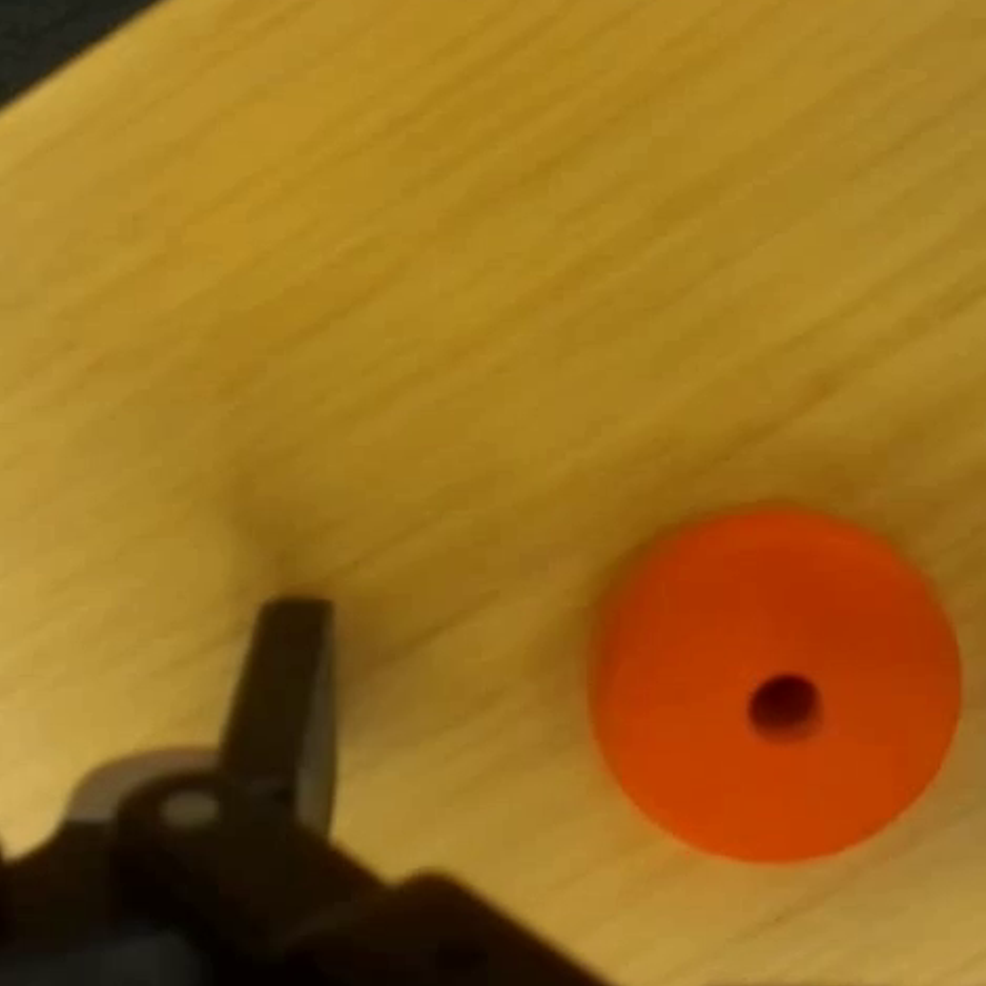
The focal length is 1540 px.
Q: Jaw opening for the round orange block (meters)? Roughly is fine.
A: 0.04 m
